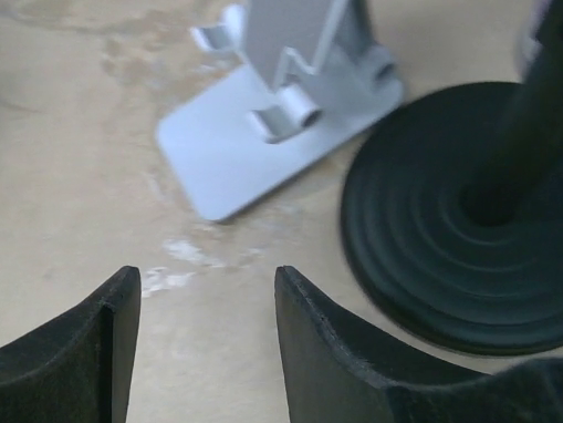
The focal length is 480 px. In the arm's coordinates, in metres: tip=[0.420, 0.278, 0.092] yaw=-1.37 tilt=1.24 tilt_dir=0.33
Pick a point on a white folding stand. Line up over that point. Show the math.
White folding stand: at (211, 141)
Where the gripper would land: (267, 311)
Gap right in the image ≈ -0.022 m
Gap up in the image ≈ 0.083 m
Image right, in the arm's axes = (cos(yaw), sin(yaw)) = (cos(-1.37), sin(-1.37)) = (0.199, -0.980)
Image up, in the arm's axes = (-sin(yaw), cos(yaw)) = (0.980, 0.199)
Move = gap right × image right + gap up × image up = -0.022 × (0.199, -0.980) + 0.083 × (0.980, 0.199) = (0.077, 0.038) m
Goal = tip + move = (0.420, 0.278) + (0.077, 0.038) = (0.497, 0.316) m
Distance to move = √(0.077² + 0.038²) = 0.086 m
Lined up before the move (within 0.02 m)? 0.086 ≥ 0.02, so no
